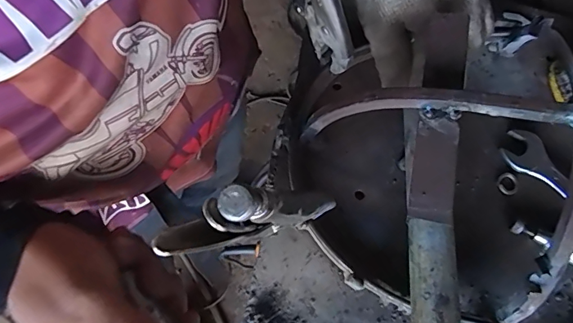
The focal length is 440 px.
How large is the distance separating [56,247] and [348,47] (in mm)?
228

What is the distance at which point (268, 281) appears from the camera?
1.078 ft

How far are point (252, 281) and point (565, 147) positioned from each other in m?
0.28

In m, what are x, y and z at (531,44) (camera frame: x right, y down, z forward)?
(0.238, -0.113, 0.406)

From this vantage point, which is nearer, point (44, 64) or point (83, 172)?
point (44, 64)

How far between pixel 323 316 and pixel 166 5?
9.10 inches

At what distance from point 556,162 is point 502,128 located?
0.05 m

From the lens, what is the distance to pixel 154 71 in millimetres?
250

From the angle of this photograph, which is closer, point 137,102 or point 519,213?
point 137,102

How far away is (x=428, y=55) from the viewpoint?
0.30 m

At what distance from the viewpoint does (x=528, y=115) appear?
25.2cm

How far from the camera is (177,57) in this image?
0.26m

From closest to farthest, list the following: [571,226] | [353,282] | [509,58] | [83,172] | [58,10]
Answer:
[58,10]
[571,226]
[83,172]
[353,282]
[509,58]

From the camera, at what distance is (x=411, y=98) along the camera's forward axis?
10.50 inches

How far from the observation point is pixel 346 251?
0.33 m

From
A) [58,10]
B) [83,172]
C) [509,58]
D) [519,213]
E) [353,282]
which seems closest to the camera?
[58,10]

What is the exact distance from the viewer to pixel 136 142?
0.28 meters

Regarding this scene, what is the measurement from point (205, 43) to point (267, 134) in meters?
1.02

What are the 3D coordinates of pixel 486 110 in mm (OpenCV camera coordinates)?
(122, -31, 257)

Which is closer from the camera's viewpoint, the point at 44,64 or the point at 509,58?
the point at 44,64

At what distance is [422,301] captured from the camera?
0.28 m

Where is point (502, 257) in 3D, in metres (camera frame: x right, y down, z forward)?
(0.176, 0.078, 0.338)

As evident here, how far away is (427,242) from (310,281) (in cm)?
9.4
